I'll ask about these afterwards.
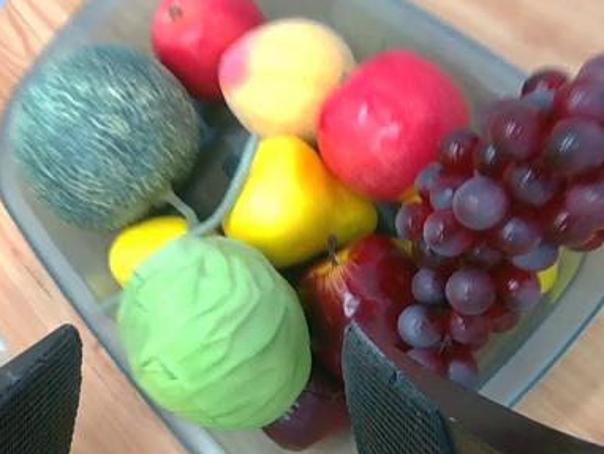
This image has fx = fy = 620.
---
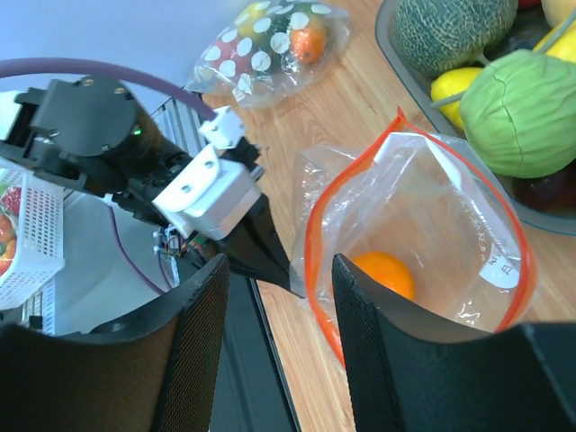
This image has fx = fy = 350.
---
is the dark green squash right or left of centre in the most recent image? right
